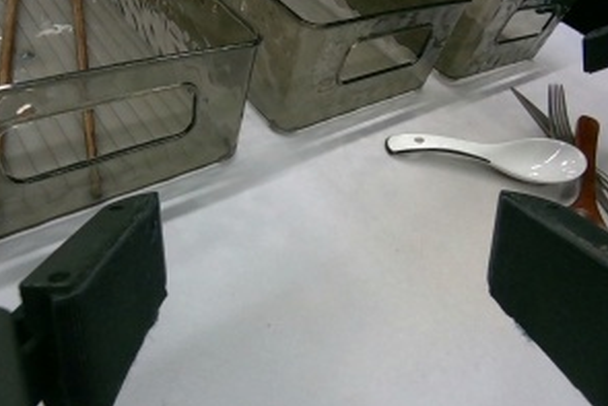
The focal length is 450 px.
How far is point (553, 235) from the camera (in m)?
0.08
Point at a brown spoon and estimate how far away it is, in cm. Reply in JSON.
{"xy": [588, 149], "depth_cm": 32.6}
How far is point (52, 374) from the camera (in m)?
0.07
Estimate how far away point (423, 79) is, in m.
0.35
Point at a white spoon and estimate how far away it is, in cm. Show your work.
Position in the image: (505, 155)
Edges: (385, 148), (586, 165)
Apparent span = √((586 − 385)² + (165 − 148)²) = 202 px
Actual span ≈ 13.7 cm
Distance = focal length × actual span ÷ apparent span = 450 × 13.7 ÷ 202 = 30.5 cm
